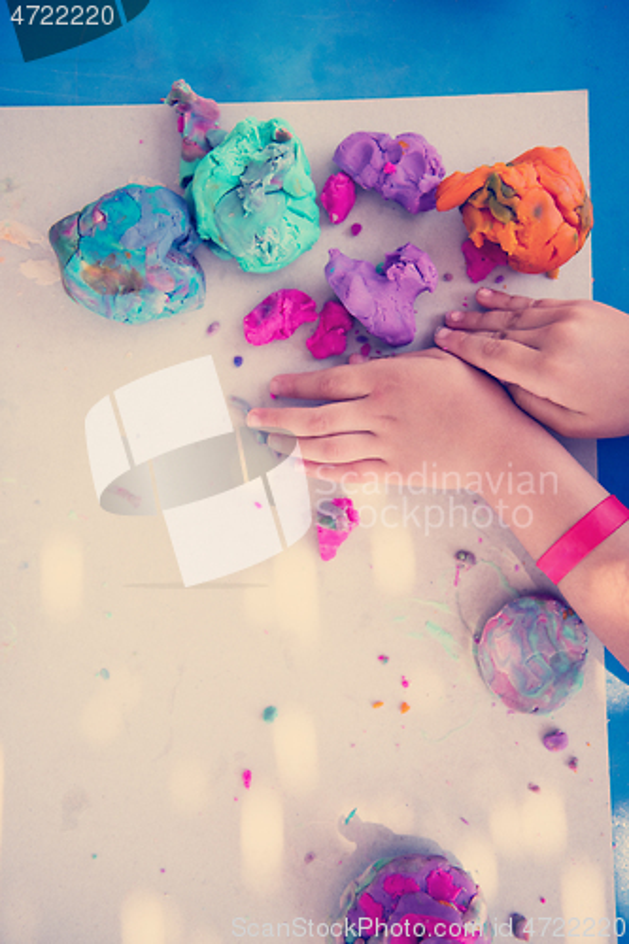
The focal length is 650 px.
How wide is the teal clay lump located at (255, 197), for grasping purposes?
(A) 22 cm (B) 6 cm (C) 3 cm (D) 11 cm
(B)
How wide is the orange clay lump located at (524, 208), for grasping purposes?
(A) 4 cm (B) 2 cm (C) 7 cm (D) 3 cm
(C)
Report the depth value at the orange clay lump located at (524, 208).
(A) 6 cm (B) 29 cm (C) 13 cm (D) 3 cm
(B)
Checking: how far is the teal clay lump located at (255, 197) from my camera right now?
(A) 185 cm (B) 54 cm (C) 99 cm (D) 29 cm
(D)
